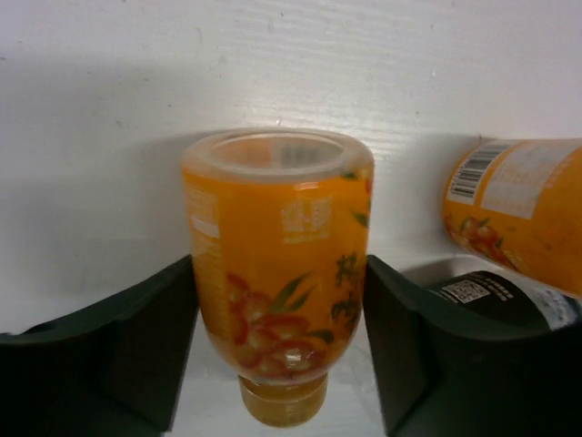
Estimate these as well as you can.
greater camera distance (pixel (96, 324), pixel (155, 306)):
pixel (155, 306)
line length pixel (231, 187) to pixel (155, 306):
4.3 cm
pixel (231, 187) observed depth:
8.9 cm
closer to viewer pixel (384, 225) vs pixel (164, 209):
pixel (164, 209)
pixel (4, 230) distance from viewpoint:
13.8 cm
